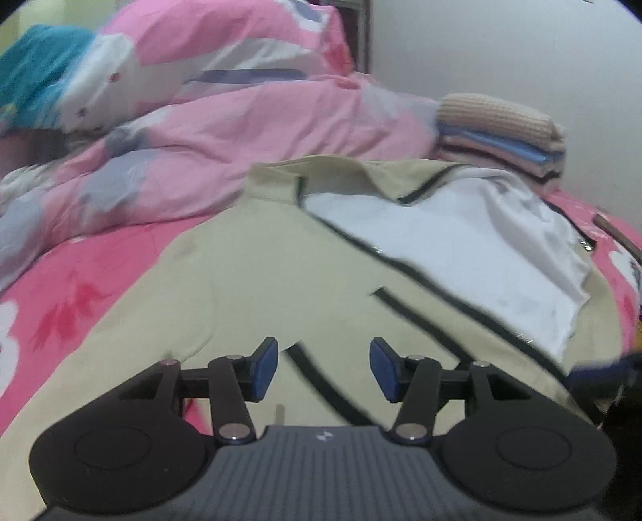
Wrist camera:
- Please report the distance between the lens and pixel <366, 144>. A rough figure will do. Spell it out.
- five hundred fifty millimetres
- Does the beige jacket at <257, 280> lie beyond 500 millimetres of the camera?
- no
- Is pixel <481, 413> more distant from the camera than 30 millimetres?
- yes
- Pixel <452, 139> is how far from the camera? A rough figure will do. Spell it out.
- six hundred twenty-nine millimetres
- Need depth of pixel <338, 316> from the camera. A rough figure will do. Spell it out.
- two hundred eighty-two millimetres
- Can you tell if pixel <459, 306> is closer to the camera than pixel <444, 263>?
- yes
- How far apart are the beige jacket at <257, 280> and the pink sheet at <80, 289> in real space, point to point? A rough figure will do. Spell it out.
- two hundred sixty-eight millimetres
- What's the range from the camera to the pink sheet at <80, 289>? A rough figure will do. Spell it out.
- three hundred eighteen millimetres
